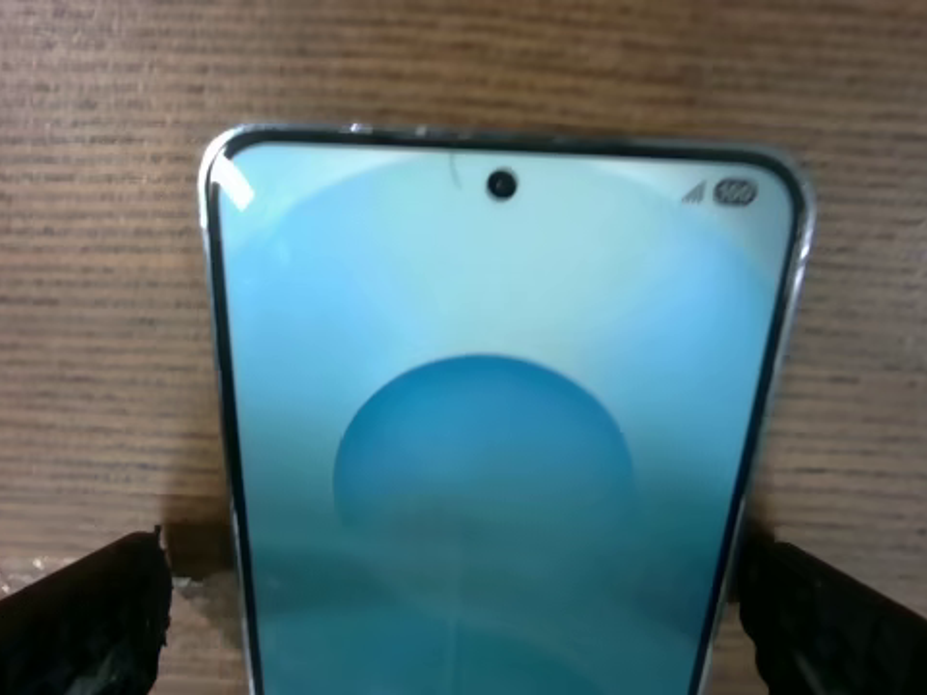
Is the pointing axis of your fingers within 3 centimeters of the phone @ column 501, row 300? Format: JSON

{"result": false}

